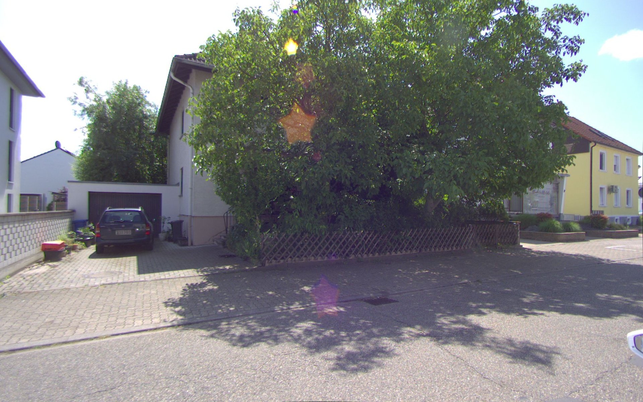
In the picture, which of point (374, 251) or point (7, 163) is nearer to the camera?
point (374, 251)

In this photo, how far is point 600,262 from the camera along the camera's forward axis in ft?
32.0

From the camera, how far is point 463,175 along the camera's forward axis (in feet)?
29.4

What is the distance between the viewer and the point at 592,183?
29250 millimetres

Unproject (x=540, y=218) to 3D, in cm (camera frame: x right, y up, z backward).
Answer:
(1141, -78, -1741)

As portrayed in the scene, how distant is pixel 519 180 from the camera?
11.0 metres

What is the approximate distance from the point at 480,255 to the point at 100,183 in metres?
15.9

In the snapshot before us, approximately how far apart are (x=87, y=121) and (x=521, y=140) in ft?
66.5

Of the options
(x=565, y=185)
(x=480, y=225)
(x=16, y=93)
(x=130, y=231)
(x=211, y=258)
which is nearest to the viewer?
(x=211, y=258)

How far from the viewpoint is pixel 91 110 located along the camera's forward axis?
17587 millimetres

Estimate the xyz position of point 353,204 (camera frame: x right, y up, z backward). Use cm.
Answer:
(87, -2, -986)

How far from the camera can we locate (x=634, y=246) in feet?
44.9

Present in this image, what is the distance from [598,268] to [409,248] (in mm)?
4945

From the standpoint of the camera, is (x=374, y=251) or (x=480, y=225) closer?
(x=374, y=251)

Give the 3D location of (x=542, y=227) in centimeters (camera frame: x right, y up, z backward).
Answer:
(1126, -120, -1700)

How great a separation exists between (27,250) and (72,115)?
38.1 feet

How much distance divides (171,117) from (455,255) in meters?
17.2

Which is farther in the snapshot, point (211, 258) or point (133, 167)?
point (133, 167)

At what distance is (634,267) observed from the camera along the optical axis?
8.81 meters

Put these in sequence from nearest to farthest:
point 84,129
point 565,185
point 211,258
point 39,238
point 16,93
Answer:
1. point 211,258
2. point 39,238
3. point 84,129
4. point 16,93
5. point 565,185

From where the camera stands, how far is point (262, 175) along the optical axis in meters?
8.02

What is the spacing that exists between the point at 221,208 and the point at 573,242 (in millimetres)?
15159

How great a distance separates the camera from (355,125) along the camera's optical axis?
850 cm
